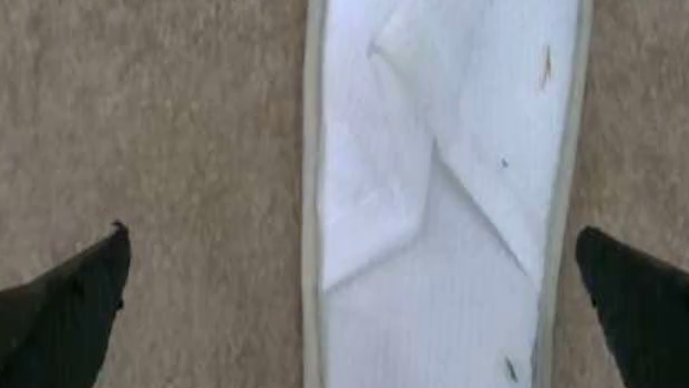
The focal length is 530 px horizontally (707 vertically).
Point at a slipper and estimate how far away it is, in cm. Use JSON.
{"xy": [444, 217], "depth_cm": 17.6}
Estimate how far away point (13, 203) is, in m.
0.194
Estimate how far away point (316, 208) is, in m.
0.187
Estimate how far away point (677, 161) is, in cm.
20.5
